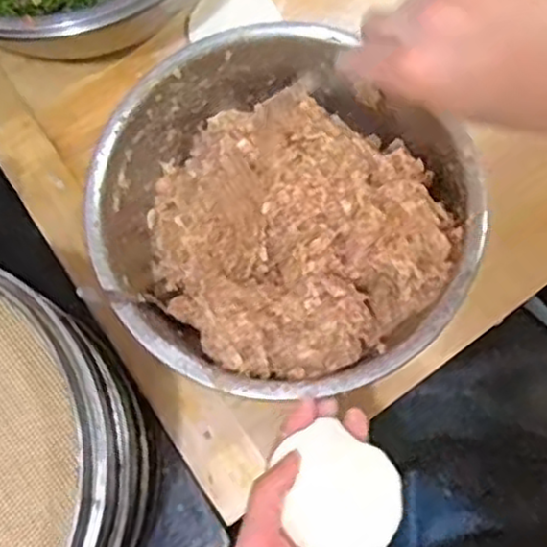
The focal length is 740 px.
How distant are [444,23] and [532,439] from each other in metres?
0.345

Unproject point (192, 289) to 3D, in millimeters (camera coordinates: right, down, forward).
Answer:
(-59, 11, 538)

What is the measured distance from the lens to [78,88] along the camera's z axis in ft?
1.998

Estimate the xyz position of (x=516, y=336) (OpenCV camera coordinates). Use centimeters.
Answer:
(20.5, 5.2, 63.1)

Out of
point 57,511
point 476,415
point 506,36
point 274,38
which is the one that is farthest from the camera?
point 476,415

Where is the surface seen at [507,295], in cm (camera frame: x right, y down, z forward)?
(18.2, 1.6, 57.9)

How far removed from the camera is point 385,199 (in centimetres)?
48.8

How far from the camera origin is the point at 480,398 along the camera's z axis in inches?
23.87

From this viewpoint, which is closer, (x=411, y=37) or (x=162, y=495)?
(x=411, y=37)

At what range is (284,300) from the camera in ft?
1.560

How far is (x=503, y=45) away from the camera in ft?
1.035

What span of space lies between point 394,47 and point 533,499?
0.323 m

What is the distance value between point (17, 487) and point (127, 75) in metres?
0.350

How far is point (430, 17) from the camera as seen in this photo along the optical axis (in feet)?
1.078

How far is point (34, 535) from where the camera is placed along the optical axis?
1.280 feet

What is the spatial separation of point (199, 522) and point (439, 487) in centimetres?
17.5

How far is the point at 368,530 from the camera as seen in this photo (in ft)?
1.386

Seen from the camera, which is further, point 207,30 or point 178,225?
point 207,30

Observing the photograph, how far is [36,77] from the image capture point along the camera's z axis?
0.618 m

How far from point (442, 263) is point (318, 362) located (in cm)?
10.6

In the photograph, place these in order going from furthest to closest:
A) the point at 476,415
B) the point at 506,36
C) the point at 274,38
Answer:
the point at 476,415 > the point at 274,38 > the point at 506,36

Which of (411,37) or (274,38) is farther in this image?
(274,38)

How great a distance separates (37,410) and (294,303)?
165 mm
